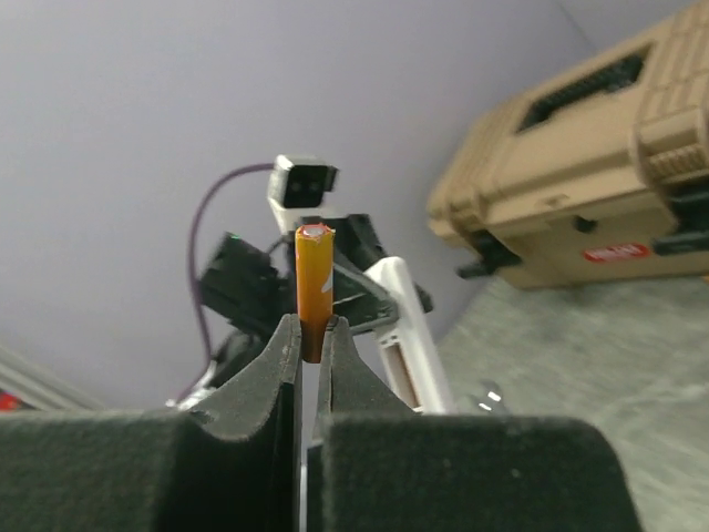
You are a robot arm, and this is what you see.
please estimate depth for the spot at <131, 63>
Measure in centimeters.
Roughly 64.5 centimeters.
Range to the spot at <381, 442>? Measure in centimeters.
3.2 centimeters or so.
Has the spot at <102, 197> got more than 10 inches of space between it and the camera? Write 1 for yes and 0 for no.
1
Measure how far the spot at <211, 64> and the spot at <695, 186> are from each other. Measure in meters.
I get 0.607 meters.
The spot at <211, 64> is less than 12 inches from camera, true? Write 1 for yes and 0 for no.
0
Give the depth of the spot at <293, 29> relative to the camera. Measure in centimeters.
That's 71.2 centimeters.
